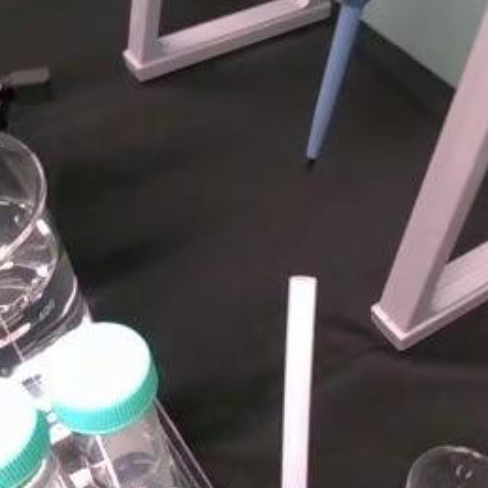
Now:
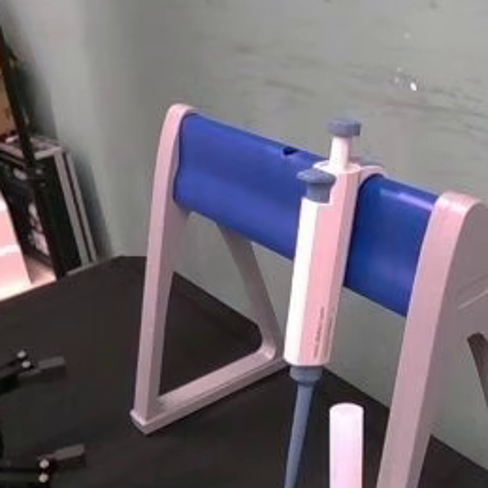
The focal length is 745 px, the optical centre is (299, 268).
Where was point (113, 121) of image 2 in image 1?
out of view
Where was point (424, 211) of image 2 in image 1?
out of view
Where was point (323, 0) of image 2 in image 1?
out of view
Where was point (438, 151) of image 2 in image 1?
out of view
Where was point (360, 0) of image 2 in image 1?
out of view
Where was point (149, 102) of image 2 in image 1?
out of view
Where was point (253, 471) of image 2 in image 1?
[269, 137]
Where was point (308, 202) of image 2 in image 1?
out of view
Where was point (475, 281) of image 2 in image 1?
out of view
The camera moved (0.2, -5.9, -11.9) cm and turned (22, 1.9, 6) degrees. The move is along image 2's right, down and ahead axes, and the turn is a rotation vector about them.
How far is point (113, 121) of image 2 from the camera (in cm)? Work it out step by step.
In image 1: out of view, so can't triangulate
Depth by eye ~ 152.9 cm
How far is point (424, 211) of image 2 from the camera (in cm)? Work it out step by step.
In image 1: out of view, so can't triangulate
Depth by eye ~ 39.4 cm
